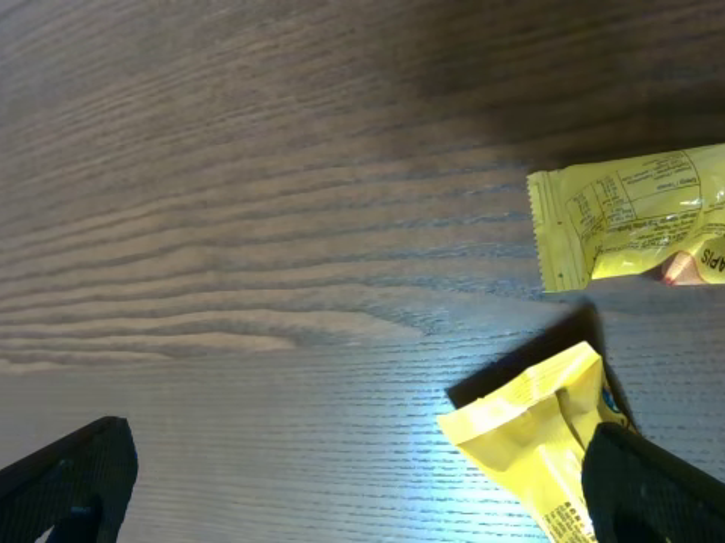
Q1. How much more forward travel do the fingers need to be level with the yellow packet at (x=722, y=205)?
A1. 6.3 centimeters

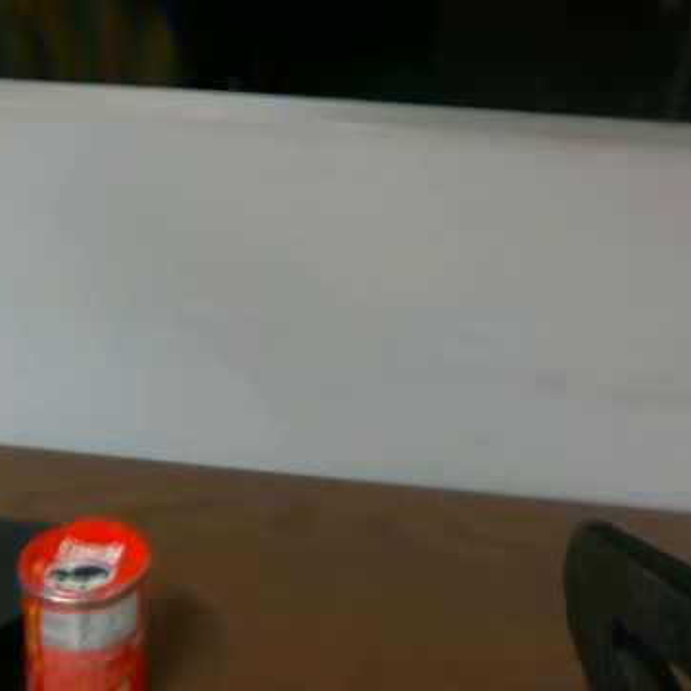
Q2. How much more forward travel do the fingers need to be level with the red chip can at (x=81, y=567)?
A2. 18.6 centimeters

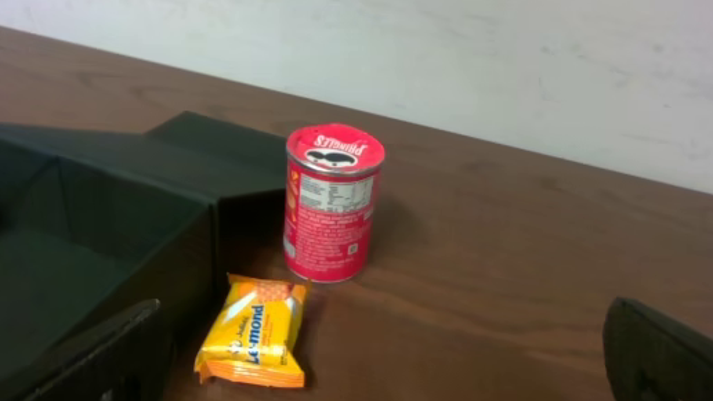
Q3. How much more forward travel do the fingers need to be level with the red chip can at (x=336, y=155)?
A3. 21.7 centimeters

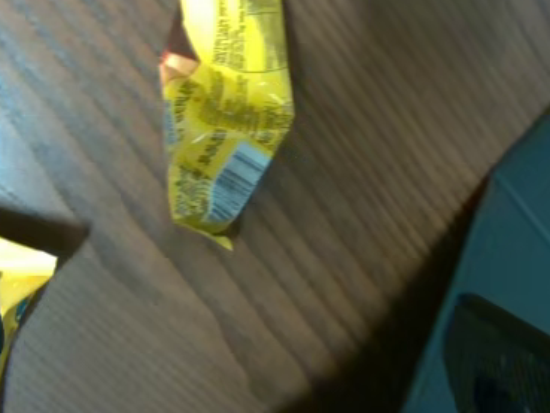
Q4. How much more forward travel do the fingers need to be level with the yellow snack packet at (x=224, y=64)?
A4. 8.4 centimeters

